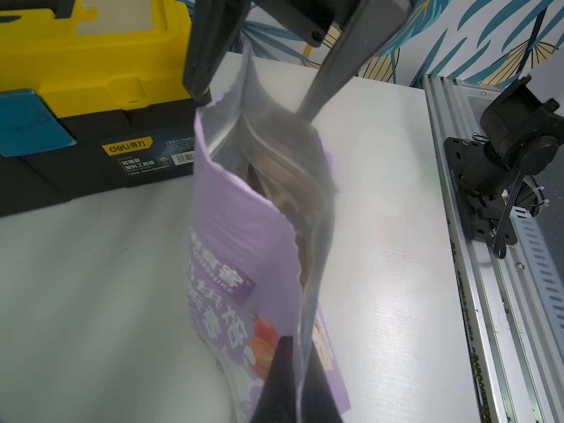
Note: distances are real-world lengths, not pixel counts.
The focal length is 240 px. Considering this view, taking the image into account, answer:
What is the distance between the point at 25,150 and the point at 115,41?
0.143 m

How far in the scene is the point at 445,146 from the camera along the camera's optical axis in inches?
16.78

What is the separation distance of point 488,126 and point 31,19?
525 mm

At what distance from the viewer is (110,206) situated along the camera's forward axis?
0.348 metres

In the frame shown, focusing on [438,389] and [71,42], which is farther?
[438,389]

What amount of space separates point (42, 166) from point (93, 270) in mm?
126

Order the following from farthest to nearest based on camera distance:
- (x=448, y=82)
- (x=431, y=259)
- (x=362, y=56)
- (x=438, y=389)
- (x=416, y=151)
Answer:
(x=448, y=82) → (x=416, y=151) → (x=431, y=259) → (x=438, y=389) → (x=362, y=56)

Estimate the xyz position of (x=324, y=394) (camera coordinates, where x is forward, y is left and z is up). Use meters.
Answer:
(0.064, -0.012, -0.047)

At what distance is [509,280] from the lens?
0.304 meters

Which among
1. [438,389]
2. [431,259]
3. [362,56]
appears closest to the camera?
[362,56]

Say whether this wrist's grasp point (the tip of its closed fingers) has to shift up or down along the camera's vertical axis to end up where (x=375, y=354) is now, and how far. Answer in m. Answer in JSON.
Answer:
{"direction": "down", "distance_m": 0.100}

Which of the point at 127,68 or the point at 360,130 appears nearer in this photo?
the point at 127,68

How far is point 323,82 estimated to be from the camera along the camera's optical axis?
114mm

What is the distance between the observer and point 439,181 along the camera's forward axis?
1.287 ft

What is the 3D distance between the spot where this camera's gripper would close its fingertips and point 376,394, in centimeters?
21.7

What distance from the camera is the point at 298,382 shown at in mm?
67

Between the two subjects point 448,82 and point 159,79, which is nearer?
point 159,79

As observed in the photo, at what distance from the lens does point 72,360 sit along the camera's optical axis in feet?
0.835

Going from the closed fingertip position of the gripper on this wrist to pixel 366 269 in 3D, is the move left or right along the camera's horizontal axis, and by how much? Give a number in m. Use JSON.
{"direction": "right", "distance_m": 0.107}

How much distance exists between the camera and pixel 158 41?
0.229 metres

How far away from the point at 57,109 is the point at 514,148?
0.498 m

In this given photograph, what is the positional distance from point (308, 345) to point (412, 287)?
280 mm

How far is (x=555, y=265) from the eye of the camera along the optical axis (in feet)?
1.033

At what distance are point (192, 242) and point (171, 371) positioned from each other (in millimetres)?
205

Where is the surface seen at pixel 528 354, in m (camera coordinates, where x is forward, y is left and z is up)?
(0.261, -0.288, -0.156)

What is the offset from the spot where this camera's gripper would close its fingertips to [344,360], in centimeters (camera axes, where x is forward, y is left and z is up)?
(16.2, -6.4, -10.3)

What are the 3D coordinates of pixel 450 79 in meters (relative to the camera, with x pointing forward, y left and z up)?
(0.549, -0.409, 0.299)
